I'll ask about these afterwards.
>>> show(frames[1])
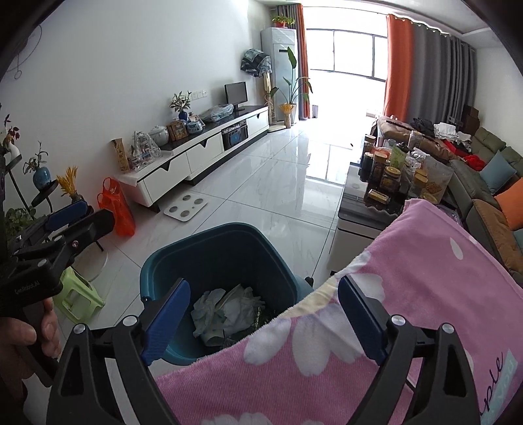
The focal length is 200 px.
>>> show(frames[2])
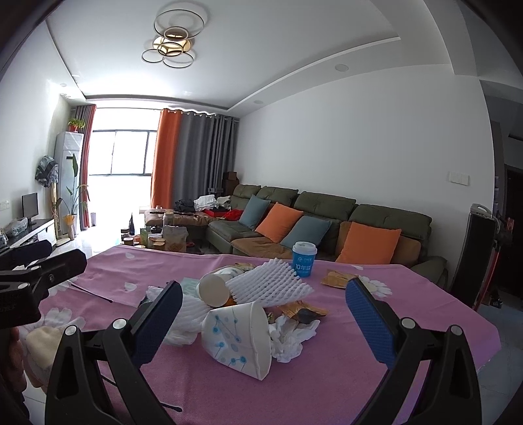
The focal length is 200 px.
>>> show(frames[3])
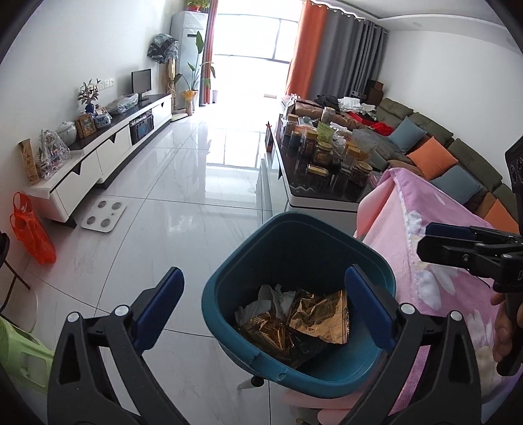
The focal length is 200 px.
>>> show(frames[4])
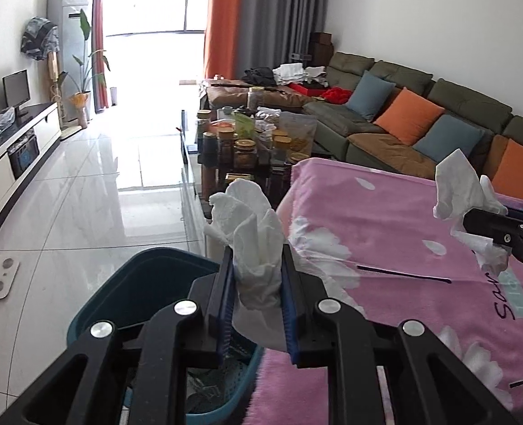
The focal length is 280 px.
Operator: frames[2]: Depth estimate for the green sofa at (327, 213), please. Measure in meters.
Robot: 1.86 meters
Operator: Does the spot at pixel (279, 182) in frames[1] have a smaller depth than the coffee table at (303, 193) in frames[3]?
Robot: Nope
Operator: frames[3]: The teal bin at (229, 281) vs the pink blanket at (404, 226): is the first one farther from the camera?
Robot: Nope
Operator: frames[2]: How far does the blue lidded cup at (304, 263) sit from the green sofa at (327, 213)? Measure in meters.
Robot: 1.50 meters
